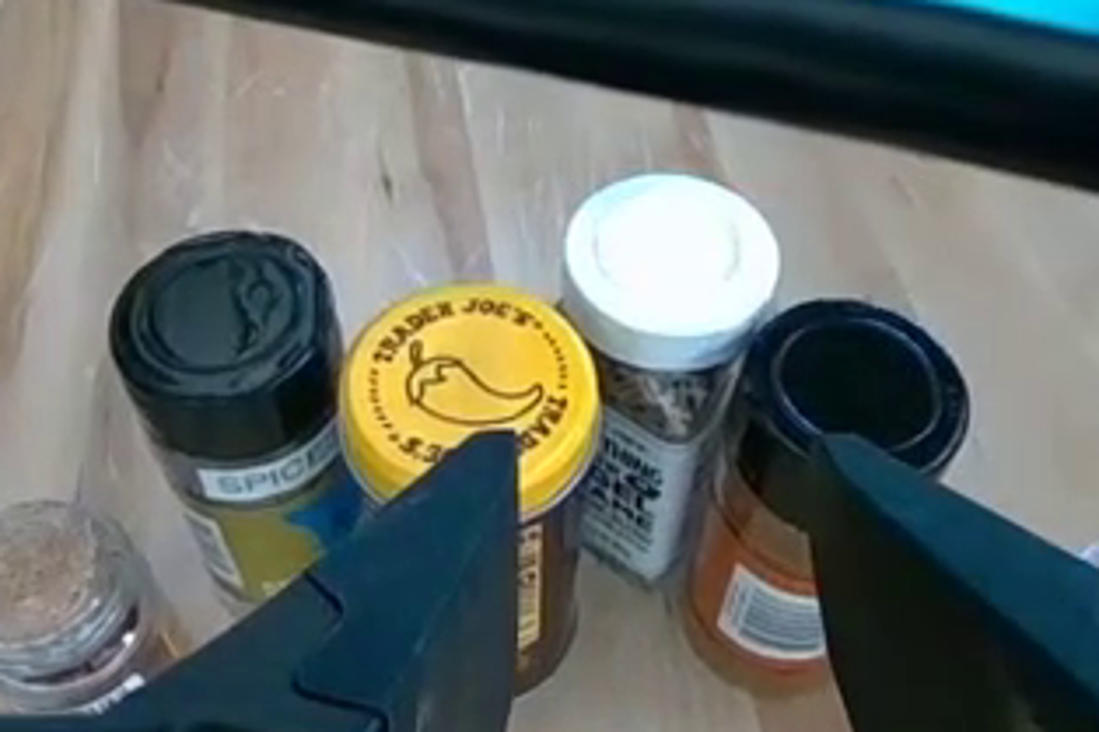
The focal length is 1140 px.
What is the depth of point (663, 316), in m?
0.225
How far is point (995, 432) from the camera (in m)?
0.338
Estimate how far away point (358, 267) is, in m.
0.372
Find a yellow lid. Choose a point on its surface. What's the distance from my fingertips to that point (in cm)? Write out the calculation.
Where the fingertips would meet: pixel (673, 480), depth ≈ 10.9 cm
Yellow lid: pixel (467, 362), depth ≈ 21.4 cm
Ahead = object depth − fingertip depth = 21.4 − 10.9 = 10.5 cm
Right of the fingertips ≈ -2.9 cm
Down from the fingertips ≈ -0.4 cm
Distance = √(ahead² + right² + down²) = √(10.5² + (-2.9)² + (-0.4)²) = 10.9 cm
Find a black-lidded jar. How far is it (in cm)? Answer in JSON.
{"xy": [229, 327], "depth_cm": 22.2}
